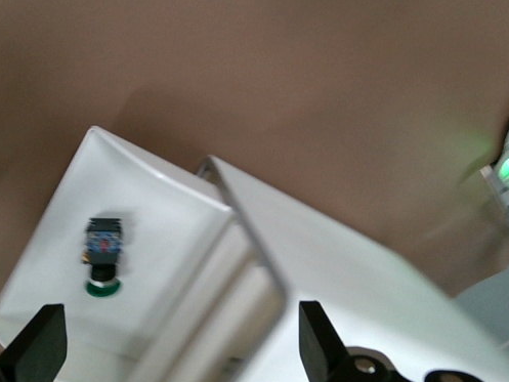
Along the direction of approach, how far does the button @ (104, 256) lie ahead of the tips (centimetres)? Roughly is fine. approximately 28 centimetres
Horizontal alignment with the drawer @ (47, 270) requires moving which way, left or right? left
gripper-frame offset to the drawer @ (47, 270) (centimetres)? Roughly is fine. left: 18 centimetres / down: 10 centimetres / forward: 30 centimetres
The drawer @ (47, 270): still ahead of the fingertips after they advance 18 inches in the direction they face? no
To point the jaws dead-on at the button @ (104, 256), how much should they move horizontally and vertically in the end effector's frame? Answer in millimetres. left: 103 millimetres / down: 76 millimetres
